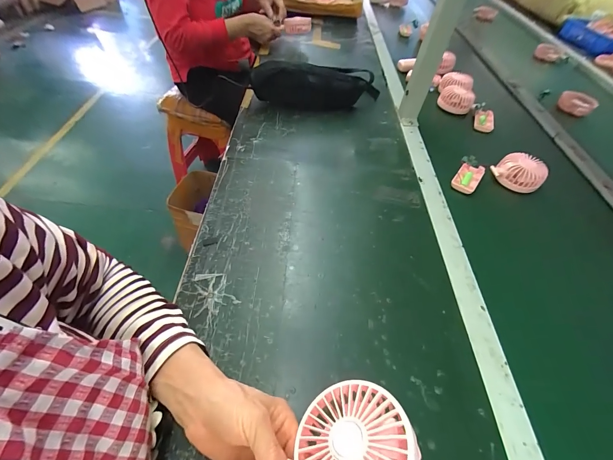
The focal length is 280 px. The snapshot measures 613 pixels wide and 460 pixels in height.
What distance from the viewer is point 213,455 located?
238 mm

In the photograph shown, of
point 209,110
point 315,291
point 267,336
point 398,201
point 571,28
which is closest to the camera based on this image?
point 267,336

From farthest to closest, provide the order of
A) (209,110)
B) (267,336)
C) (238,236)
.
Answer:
(209,110) → (238,236) → (267,336)

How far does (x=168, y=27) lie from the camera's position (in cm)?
73.7

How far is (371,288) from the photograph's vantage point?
41.3cm

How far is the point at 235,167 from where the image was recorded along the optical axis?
0.553m

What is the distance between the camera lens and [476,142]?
2.407ft

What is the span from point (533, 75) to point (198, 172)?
4.734 ft

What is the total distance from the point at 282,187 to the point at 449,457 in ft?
1.461

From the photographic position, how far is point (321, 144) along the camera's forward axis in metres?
0.629

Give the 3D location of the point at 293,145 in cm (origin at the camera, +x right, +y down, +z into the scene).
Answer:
(-2.9, -18.6, 61.3)

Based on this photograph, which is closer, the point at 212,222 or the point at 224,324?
the point at 224,324

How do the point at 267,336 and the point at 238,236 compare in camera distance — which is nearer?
the point at 267,336

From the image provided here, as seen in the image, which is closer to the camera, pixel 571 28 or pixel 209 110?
pixel 209 110

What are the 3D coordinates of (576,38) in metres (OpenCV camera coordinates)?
(1.165, -0.827, 1.202)

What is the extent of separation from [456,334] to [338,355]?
0.166 metres

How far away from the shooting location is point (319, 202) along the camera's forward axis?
51.1cm

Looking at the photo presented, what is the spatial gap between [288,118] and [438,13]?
366mm

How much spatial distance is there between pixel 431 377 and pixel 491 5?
1655 mm

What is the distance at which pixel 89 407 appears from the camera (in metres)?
0.198

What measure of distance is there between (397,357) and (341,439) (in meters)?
0.180

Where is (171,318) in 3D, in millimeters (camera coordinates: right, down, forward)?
(-147, 96, 303)

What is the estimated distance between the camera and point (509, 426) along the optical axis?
316 millimetres
